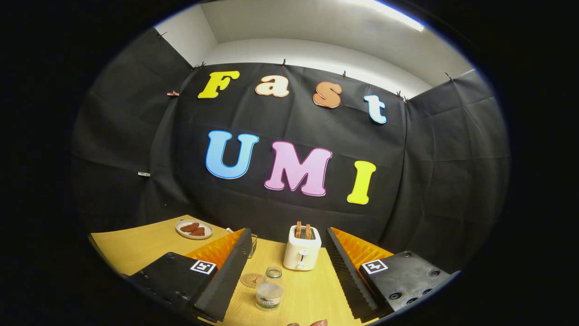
is the camera less than 60 cm away from the thin round brown coaster at (x=250, y=280)
(Y/N) Y.
I want to know how far the shallow pale plate at (x=194, y=229) is from the camera. About 58.0 cm.
Under 60 cm from the camera, the spot at (x=176, y=106)? (Y/N) N.
The thin round brown coaster at (x=250, y=280) from the shallow pale plate at (x=194, y=229), distance? About 44.5 cm.
How far away from the viewer does the spot at (x=304, y=169) sit? About 81.9 cm.
Is the spot at (x=183, y=252) or is the spot at (x=287, y=103) the farther one from the camera? The spot at (x=287, y=103).
Does the spot at (x=409, y=135) lie beyond 60 cm of the camera? (Y/N) Y.
I need to know: is the spot at (x=287, y=68) over 50 cm from the camera? (Y/N) Y.
